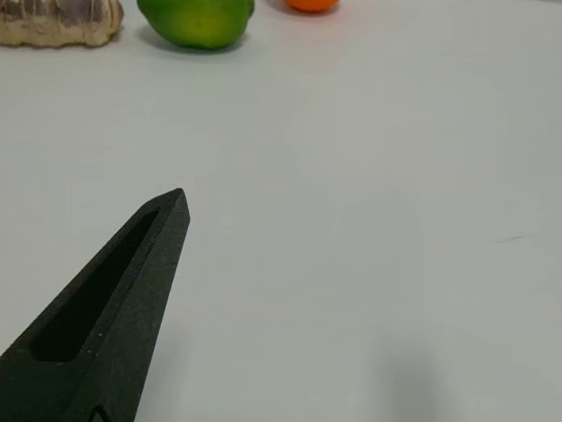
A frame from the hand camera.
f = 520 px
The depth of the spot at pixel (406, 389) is 20.3 centimeters.
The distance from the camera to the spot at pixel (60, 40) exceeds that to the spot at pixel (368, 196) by 11.9 centimeters.
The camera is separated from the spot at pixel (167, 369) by 21.1 centimeters.
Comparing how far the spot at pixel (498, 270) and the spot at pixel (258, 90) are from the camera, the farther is the spot at pixel (258, 90).
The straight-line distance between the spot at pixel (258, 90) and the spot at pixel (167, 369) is 23.1 centimeters.
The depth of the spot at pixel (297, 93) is 38.1 centimeters.
